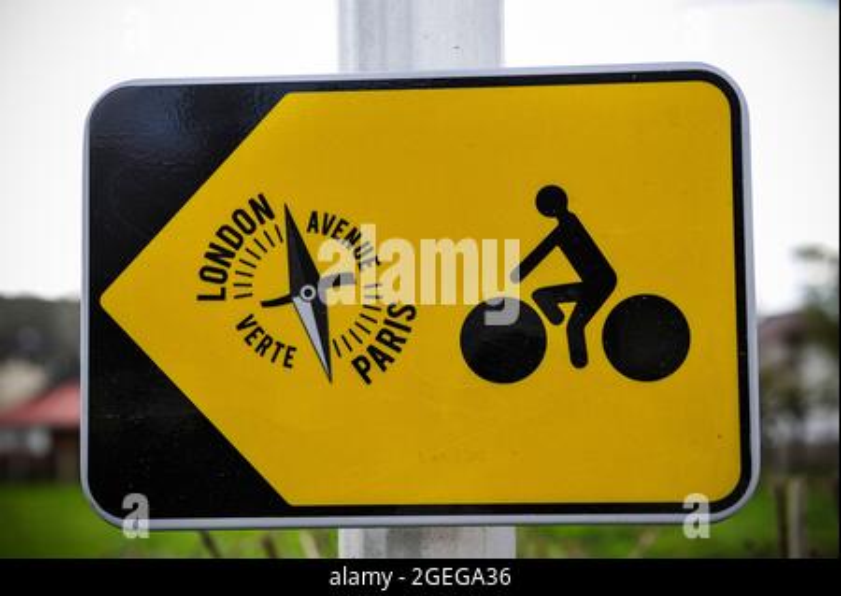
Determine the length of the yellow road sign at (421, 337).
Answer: Somewhere around 29.5 cm.
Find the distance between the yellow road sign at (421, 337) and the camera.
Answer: 74.4 cm from the camera.
